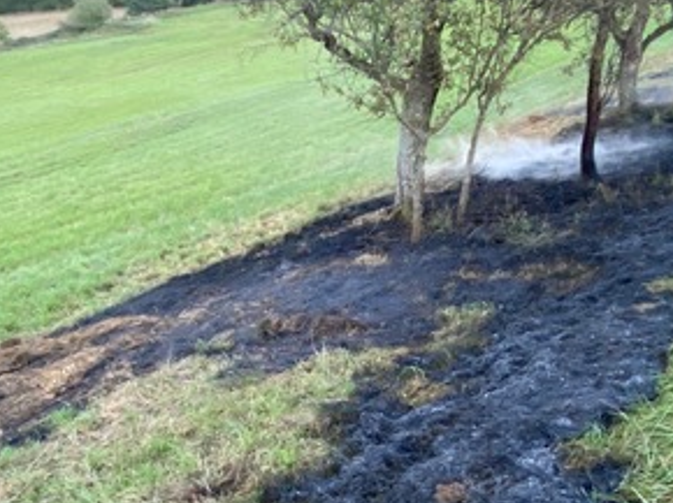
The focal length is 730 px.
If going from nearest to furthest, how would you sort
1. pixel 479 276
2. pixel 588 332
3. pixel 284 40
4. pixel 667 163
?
pixel 588 332
pixel 479 276
pixel 284 40
pixel 667 163

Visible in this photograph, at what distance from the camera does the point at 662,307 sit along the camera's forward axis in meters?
6.21

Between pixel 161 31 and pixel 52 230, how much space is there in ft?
170

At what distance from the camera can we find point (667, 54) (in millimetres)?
27328

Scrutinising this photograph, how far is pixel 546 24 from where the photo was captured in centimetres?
1039

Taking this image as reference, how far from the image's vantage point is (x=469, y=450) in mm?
4661

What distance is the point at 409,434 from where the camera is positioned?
16.8 feet

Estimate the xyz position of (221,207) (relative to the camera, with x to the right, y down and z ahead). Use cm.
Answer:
(-239, -86, 1600)

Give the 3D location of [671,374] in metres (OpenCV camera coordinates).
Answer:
(2.37, 0.87, 4.91)

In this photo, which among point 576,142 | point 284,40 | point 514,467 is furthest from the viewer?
point 576,142

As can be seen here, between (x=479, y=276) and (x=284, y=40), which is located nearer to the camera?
(x=479, y=276)

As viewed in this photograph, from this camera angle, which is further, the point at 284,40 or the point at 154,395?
the point at 284,40

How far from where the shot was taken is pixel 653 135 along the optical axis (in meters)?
15.4

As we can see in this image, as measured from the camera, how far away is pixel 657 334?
18.5 feet

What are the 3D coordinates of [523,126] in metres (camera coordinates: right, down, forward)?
(4.69, -3.03, 18.19)

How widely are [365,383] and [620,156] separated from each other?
998 cm

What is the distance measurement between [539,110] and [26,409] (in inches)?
627

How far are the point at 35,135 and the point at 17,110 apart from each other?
28.9ft

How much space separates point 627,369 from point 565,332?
3.87 feet

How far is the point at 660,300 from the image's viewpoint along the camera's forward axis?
641 centimetres

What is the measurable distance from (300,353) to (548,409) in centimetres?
304

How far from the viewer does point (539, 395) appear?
5.11 m

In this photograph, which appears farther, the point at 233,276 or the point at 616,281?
the point at 233,276
